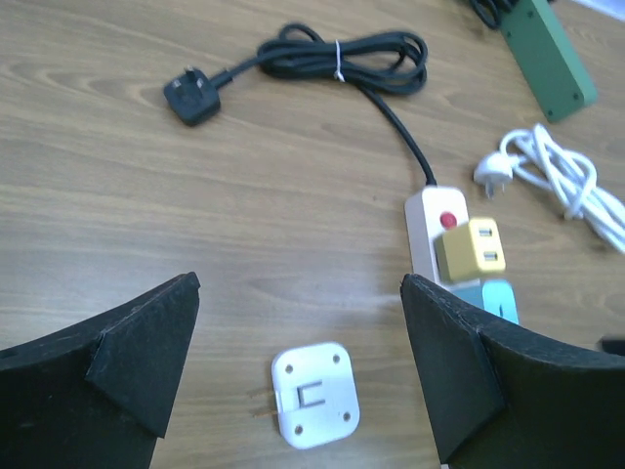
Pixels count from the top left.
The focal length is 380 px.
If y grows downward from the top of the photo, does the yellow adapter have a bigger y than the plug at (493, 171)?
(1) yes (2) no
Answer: (1) yes
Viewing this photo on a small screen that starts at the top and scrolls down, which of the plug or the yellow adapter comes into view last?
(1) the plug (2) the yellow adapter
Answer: (2) the yellow adapter
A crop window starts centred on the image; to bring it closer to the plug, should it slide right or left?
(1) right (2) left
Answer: (1) right
